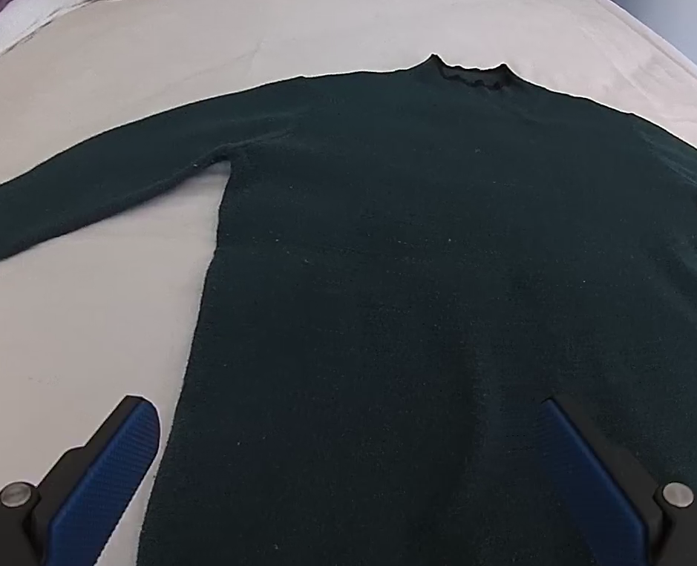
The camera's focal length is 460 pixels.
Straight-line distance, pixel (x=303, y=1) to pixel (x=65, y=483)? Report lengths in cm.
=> 89.7 centimeters.
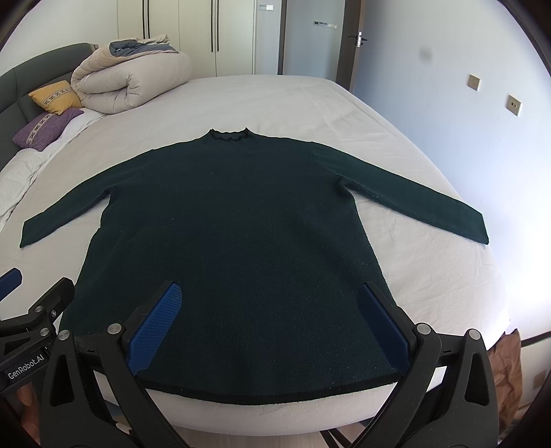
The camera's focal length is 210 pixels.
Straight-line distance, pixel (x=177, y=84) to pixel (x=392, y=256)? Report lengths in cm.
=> 173.3 centimeters.
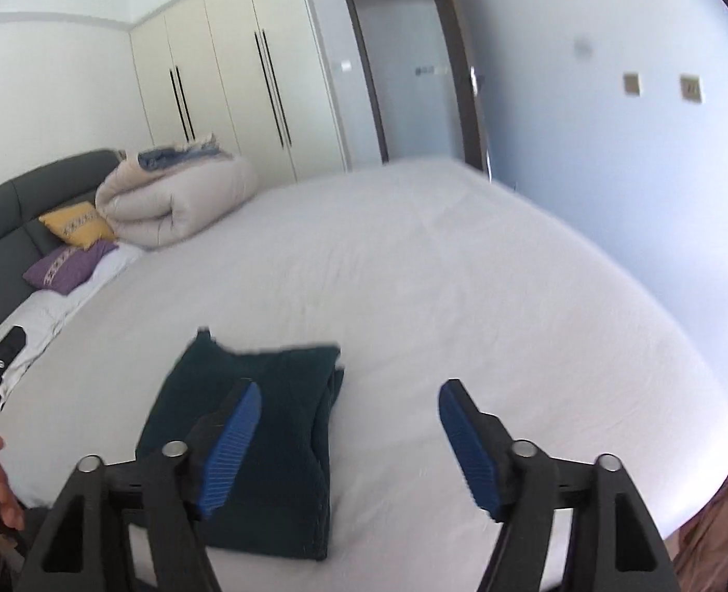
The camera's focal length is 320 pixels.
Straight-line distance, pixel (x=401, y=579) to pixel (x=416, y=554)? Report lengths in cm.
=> 2.3 centimeters.
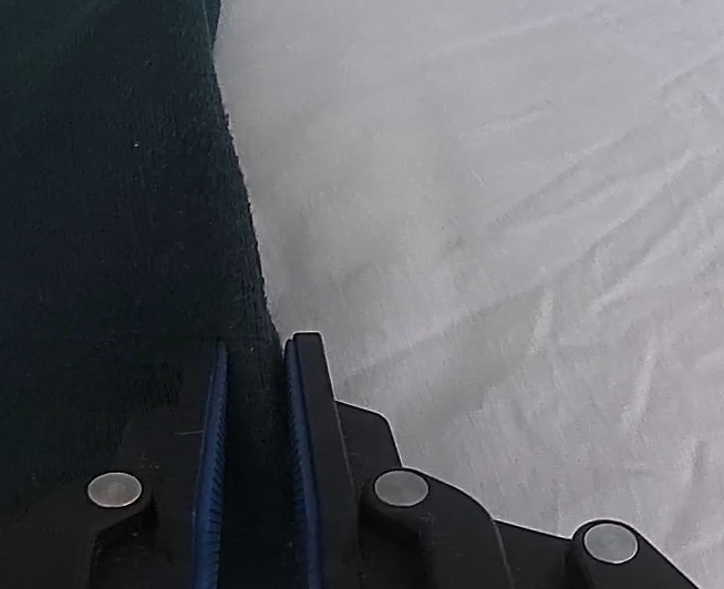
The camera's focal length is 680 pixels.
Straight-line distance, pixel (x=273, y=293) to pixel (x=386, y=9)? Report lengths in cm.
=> 11.6 centimeters.
